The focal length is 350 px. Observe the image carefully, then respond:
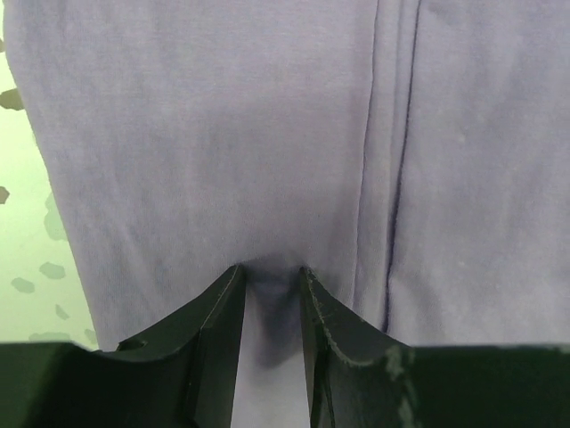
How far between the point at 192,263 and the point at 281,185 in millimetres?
50

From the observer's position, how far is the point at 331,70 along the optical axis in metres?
0.123

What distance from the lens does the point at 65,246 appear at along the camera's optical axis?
0.480 ft

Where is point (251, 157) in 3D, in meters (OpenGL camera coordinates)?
(-0.015, 0.023, -0.133)

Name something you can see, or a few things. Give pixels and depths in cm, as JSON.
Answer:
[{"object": "lavender cloth", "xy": [223, 134], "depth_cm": 13.0}]

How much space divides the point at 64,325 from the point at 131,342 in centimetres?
11.6

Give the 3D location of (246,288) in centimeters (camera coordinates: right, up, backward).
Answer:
(-1.9, -3.1, -15.0)

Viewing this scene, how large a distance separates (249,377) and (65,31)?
157mm

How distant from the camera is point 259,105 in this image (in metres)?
0.127

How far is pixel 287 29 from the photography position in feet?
0.390

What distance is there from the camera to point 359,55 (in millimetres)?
122

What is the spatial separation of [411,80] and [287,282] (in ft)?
0.306

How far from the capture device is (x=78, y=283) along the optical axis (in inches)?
6.00

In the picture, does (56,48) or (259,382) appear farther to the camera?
(259,382)

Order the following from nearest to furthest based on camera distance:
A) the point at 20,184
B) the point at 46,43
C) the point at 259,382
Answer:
the point at 46,43 → the point at 20,184 → the point at 259,382

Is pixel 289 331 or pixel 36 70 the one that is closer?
pixel 36 70

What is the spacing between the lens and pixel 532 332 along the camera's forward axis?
15.8 centimetres

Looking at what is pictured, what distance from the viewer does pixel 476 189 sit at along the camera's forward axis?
0.137m
